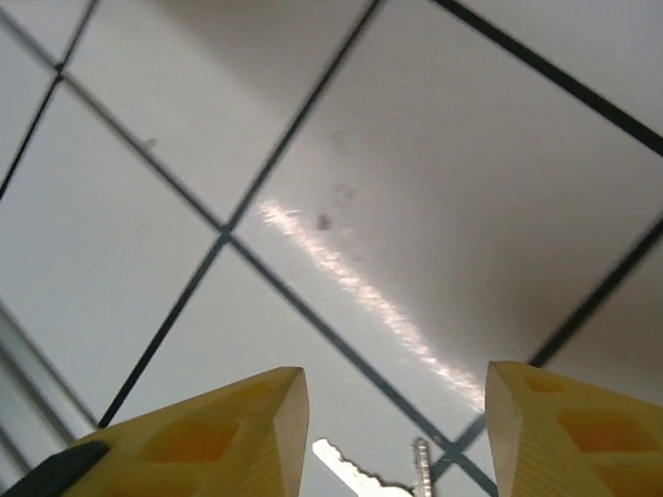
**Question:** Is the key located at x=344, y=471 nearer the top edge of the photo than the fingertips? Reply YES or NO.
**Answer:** NO

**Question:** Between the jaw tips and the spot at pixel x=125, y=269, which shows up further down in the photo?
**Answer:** the jaw tips

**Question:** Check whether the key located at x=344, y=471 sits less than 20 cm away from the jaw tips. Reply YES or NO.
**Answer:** YES

